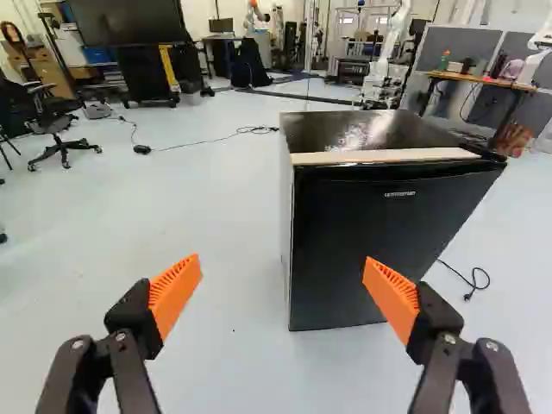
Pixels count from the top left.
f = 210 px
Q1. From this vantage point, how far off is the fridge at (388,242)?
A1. Approximately 56 centimetres

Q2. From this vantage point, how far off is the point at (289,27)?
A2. Approximately 630 centimetres

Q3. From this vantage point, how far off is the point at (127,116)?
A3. Approximately 339 centimetres

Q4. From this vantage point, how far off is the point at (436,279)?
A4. Approximately 112 centimetres

